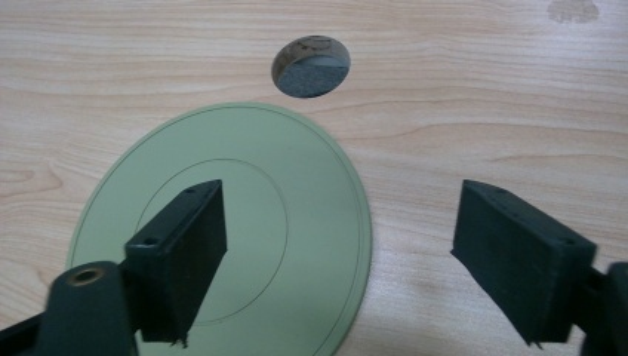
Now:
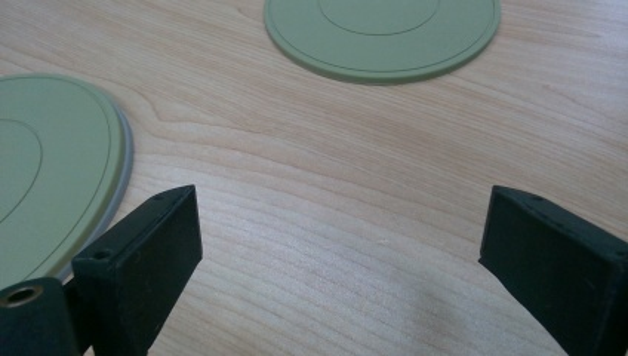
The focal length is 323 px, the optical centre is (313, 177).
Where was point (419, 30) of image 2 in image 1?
[266, 297]
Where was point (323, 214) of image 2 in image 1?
out of view
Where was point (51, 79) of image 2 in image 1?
out of view
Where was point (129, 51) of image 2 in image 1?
out of view
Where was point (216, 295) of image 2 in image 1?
out of view
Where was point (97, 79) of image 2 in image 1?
out of view
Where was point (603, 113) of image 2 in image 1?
out of view
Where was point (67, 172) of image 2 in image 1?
out of view
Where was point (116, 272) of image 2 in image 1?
on the gripper
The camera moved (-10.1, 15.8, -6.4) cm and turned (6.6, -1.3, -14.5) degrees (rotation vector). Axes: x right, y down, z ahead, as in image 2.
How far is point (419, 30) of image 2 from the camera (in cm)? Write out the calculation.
Match in image 1: (266, 297)
Lens distortion: small
Without the rotation = (266, 297) rotated by (-6.6, 1.3, 14.5) degrees = (237, 325)
Disparity in y = 325 - 30 = 295 px
Pixels from centre = 325 - 177 = 148 px
Depth = (focal length × move down - pixels from centre × move ahead) / disparity = (323 × 15.8 - 148 × (-6.4)) / 295 = (5103.4 - (-947.2)) / 295 = 6050.6 / 295 = 20.5 cm
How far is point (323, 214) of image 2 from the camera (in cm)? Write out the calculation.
Match in image 1: out of view, so can't triangulate
Estimated depth ≈ 14.8 cm
